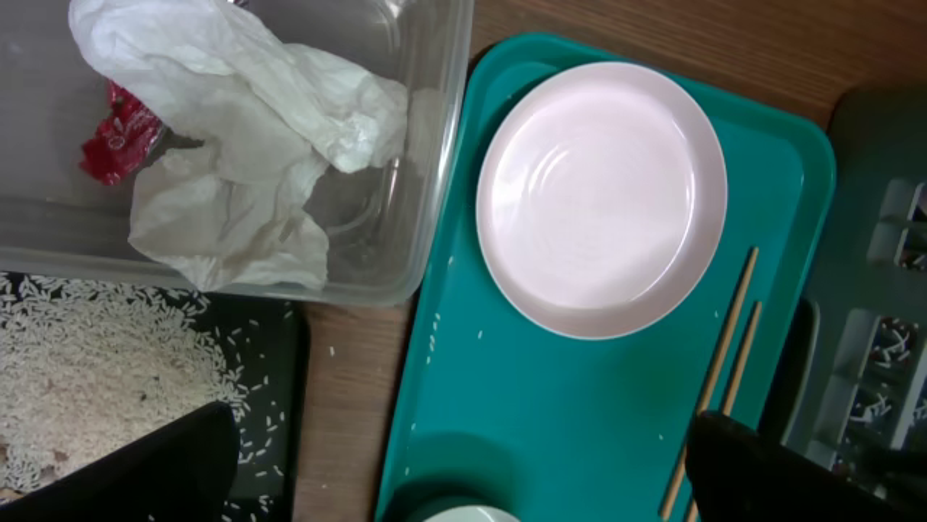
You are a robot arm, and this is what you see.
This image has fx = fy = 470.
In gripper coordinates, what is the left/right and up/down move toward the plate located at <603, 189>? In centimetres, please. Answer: 9.8 cm to the right, 2.7 cm down
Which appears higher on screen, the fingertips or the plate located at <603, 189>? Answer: the plate located at <603, 189>
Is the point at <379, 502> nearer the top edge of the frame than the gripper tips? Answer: no
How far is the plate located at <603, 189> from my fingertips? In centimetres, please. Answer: 27.0 cm
